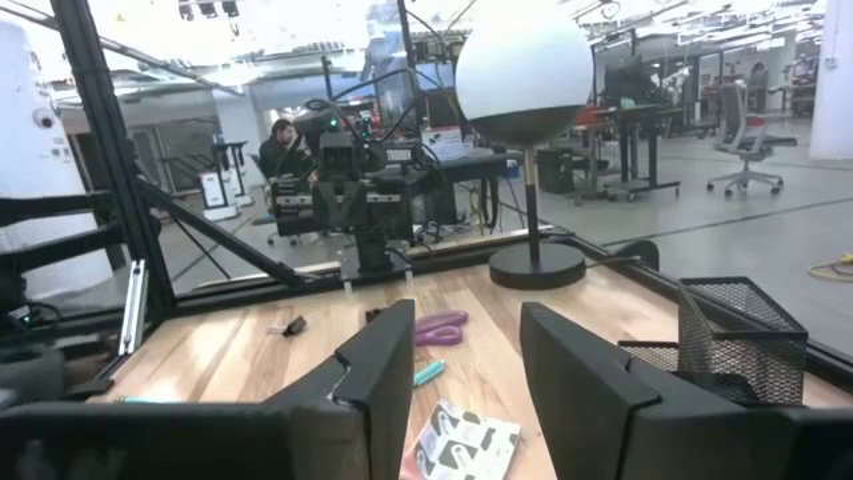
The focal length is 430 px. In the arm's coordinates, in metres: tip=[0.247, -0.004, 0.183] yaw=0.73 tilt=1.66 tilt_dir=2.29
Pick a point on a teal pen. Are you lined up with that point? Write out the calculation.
Teal pen: pixel (433, 371)
Where the gripper would land, going straight down: below the image
Offset right in the image ≈ -0.022 m
Offset up in the image ≈ 0.310 m
Image right, in the arm's axes = (cos(yaw), sin(yaw)) = (cos(0.73), sin(0.73)) = (0.745, 0.667)
Image up, in the arm's axes = (-sin(yaw), cos(yaw)) = (-0.667, 0.745)
Move = offset right * image right + offset up * image up = -0.022 * (0.745, 0.667) + 0.310 * (-0.667, 0.745) = (-0.223, 0.216) m
Goal = tip + move = (0.247, -0.004) + (-0.223, 0.216) = (0.024, 0.212) m
Distance to move = sqrt((-0.223)^2 + 0.216^2) = 0.310 m
Lined up (within 0.02 m)? 0.310 >= 0.02, so no
